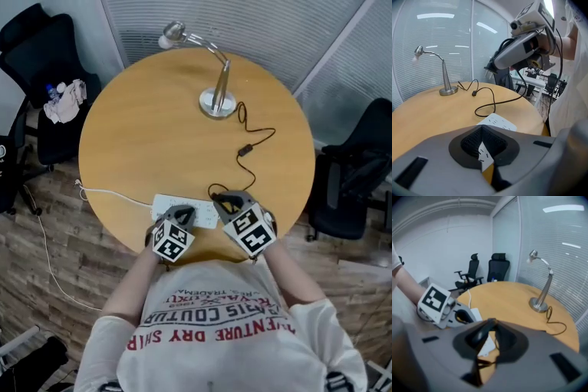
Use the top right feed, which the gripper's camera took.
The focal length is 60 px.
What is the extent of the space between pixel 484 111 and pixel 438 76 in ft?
2.431

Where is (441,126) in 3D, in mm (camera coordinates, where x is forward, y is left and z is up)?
(136, 155, -97)

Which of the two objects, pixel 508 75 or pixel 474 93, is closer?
pixel 474 93

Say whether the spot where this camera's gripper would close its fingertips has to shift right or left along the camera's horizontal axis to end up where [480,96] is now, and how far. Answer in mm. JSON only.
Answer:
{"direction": "left", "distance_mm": 48}

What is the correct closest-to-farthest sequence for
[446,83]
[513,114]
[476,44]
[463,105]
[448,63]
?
[513,114]
[463,105]
[446,83]
[448,63]
[476,44]

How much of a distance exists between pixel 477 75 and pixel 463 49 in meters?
0.459

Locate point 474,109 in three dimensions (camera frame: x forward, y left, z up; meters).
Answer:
(0.235, 0.065, -0.050)

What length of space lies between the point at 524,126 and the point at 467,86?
560 mm

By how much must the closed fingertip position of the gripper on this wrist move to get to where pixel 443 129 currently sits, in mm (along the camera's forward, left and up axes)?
(19, 129, -50)

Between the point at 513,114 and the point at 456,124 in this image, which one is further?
the point at 513,114

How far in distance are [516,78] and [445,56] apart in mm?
1304

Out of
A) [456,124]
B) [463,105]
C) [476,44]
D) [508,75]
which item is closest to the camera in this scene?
[456,124]

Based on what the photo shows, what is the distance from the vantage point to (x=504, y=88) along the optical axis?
522 millimetres

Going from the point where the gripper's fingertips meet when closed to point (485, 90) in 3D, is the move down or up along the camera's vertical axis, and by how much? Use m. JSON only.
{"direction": "up", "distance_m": 0.111}

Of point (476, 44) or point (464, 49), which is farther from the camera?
point (476, 44)

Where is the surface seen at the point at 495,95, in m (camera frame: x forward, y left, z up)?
(0.377, -0.039, 0.014)

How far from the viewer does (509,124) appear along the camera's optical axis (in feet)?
0.507

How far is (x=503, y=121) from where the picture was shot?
6.33 inches

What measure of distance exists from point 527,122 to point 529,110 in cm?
8.7

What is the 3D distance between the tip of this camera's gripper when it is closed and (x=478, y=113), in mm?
113

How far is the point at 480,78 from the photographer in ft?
3.269

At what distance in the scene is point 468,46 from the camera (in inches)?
24.11

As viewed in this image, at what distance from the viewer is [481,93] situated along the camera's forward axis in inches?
15.72

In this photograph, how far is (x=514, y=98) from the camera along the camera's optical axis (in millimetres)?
361

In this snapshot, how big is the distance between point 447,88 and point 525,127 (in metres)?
0.489

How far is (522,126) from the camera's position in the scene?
0.174 m

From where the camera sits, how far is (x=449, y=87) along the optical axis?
1.174 ft
